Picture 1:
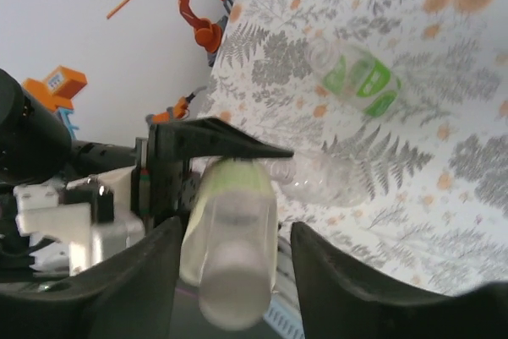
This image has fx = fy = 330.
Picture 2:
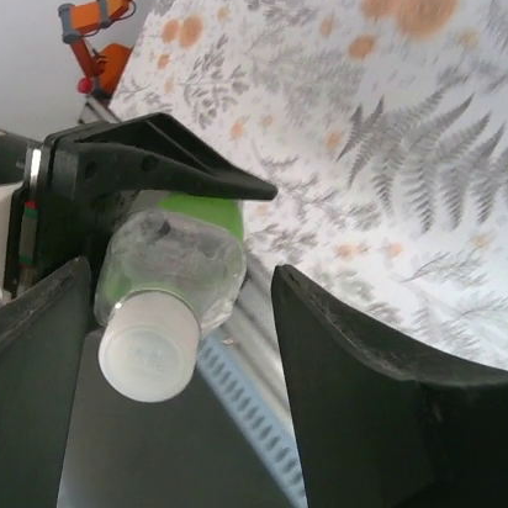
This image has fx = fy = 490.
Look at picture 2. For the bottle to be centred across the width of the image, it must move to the right.
